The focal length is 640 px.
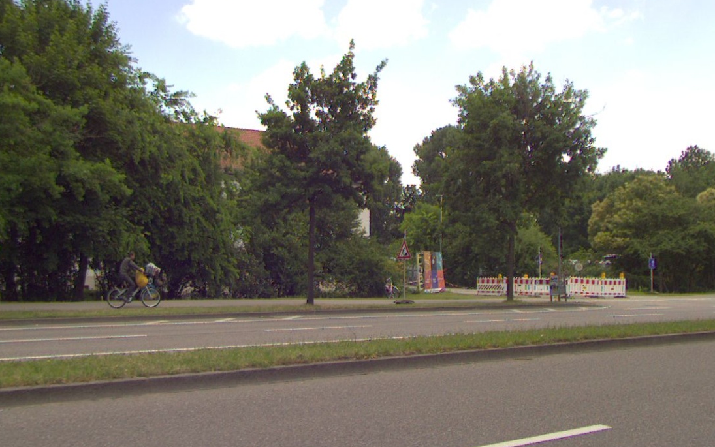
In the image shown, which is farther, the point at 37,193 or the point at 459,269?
the point at 459,269

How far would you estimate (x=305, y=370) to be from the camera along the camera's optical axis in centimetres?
763

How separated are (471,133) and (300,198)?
8.78 m

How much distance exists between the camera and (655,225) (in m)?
50.0

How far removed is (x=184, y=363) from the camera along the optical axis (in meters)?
6.97

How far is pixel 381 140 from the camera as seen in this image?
78.8ft

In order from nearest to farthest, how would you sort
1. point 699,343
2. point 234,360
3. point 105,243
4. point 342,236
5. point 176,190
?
1. point 234,360
2. point 699,343
3. point 105,243
4. point 176,190
5. point 342,236

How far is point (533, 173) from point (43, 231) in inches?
782

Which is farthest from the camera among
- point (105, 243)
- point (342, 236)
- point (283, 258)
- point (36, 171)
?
point (342, 236)

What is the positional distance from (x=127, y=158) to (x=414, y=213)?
39.5m

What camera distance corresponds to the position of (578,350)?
1012 centimetres

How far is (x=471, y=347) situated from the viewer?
929 centimetres

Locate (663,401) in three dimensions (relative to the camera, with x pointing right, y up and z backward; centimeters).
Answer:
(313, -178, -688)

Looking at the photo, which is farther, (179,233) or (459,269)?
(459,269)

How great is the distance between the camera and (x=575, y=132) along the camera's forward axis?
86.7ft

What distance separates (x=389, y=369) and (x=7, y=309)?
1300 centimetres

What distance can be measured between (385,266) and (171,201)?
12355mm

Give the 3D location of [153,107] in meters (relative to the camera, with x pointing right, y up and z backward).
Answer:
(-8.59, 4.69, -26.55)

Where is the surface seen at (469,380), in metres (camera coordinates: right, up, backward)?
(1.28, -1.75, -7.51)

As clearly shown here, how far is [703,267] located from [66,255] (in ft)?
161

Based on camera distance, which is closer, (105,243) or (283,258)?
(105,243)

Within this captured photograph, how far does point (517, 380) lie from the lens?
7.63m

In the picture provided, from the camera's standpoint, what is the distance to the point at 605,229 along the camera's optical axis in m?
52.5
